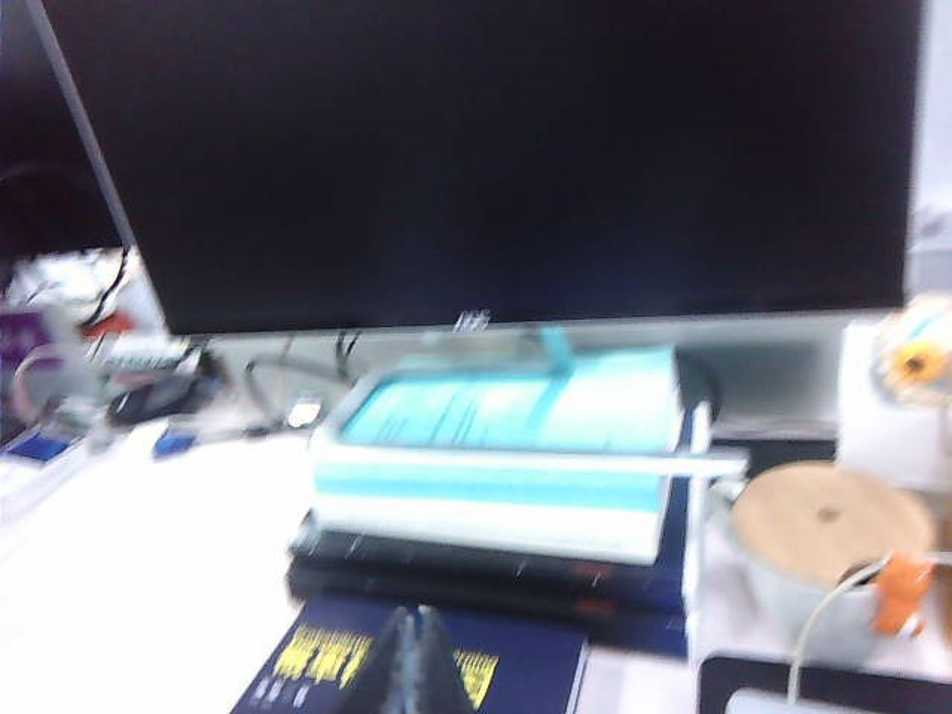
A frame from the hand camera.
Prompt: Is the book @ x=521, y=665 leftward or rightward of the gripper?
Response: Right.

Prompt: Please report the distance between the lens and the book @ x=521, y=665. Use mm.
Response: 410 millimeters.

